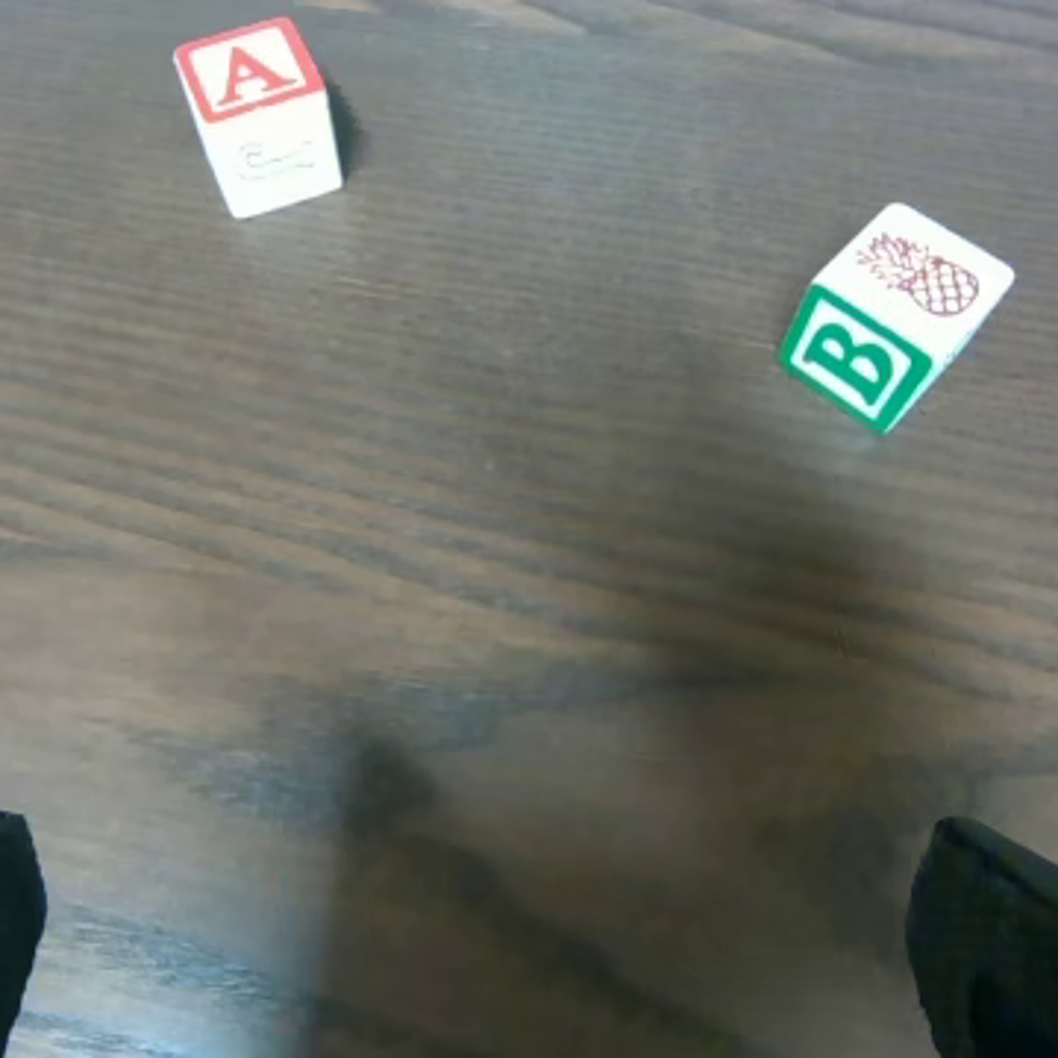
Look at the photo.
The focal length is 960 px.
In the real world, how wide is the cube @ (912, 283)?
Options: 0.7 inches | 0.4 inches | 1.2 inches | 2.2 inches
1.2 inches
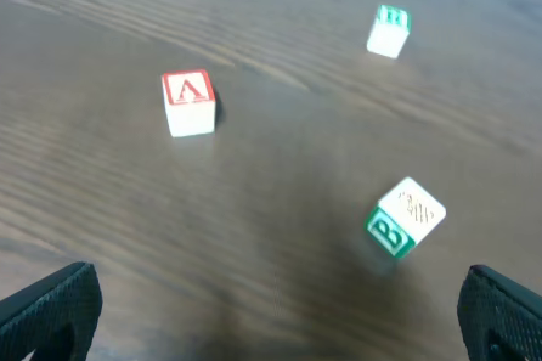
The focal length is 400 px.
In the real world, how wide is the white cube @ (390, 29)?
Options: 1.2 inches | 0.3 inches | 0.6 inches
1.2 inches
